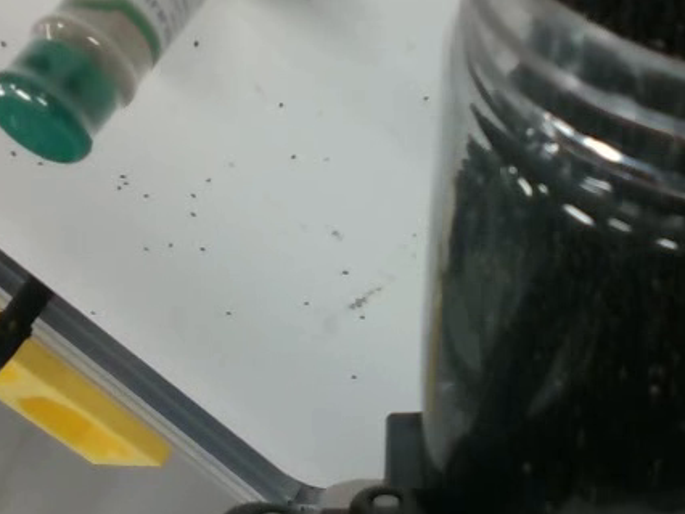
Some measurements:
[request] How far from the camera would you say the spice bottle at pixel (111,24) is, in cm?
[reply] About 32.6cm.
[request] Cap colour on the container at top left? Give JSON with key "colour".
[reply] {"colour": "green"}
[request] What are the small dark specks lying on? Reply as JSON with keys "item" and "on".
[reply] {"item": "small dark specks", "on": "white surface"}
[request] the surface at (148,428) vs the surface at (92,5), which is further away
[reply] The surface at (148,428).
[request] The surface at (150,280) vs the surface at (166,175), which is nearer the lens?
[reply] The surface at (166,175).
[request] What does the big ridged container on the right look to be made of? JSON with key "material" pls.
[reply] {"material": "clear plastic"}
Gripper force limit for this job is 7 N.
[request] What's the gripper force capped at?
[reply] 7 N
